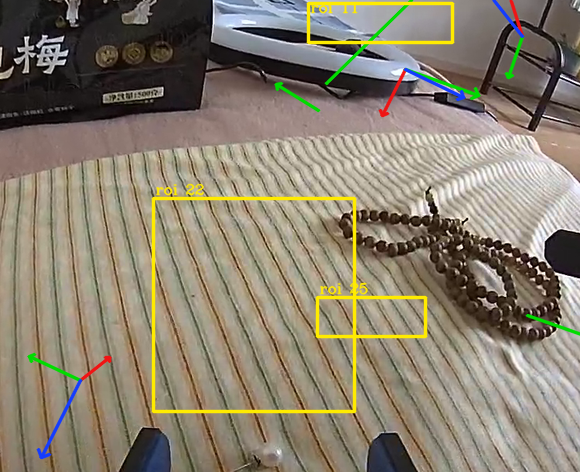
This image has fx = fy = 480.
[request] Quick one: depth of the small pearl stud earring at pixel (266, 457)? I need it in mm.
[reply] 152
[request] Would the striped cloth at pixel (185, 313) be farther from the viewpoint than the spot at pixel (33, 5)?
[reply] No.
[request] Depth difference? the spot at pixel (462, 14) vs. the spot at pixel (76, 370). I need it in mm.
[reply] 1700
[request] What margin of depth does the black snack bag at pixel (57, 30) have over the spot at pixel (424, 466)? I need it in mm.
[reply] 133
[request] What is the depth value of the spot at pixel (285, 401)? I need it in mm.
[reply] 173
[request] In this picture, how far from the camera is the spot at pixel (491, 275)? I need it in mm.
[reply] 266
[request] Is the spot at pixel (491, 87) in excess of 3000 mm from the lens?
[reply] No.
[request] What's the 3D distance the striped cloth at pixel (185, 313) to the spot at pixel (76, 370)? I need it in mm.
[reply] 53
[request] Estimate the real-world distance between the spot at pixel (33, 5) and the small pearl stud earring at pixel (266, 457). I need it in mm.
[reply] 327
